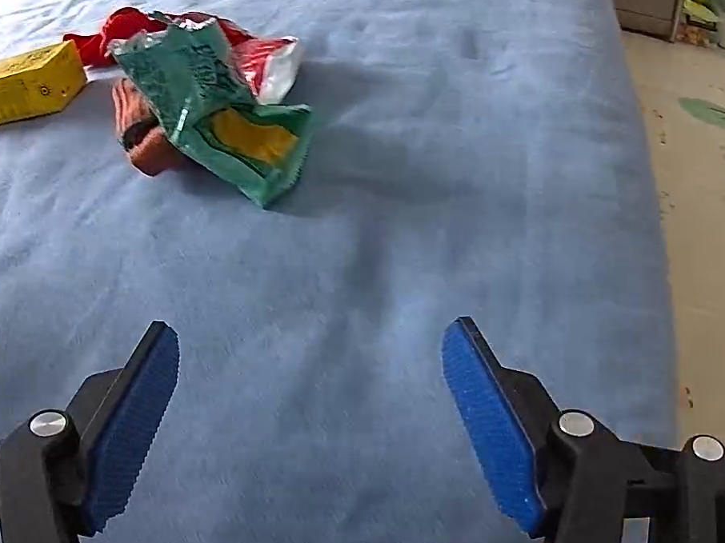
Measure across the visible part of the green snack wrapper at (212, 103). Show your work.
True span ≈ 4.2 cm
Endpoints: (174, 145), (238, 75)
Span in the image = √((238 - 174)² + (145 - 75)²) = 95 px
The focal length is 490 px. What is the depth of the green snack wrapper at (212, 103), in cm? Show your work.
Distance from the camera = focal length × true span / span in the image = 490 × 4.2 / 95 = 21.7 cm
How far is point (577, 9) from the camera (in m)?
0.346
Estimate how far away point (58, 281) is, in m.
0.198
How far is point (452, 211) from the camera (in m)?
0.203
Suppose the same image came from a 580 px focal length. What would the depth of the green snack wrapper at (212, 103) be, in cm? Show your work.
Distance from the camera = focal length × true span / span in the image = 580 × 4.2 / 95 = 25.6 cm
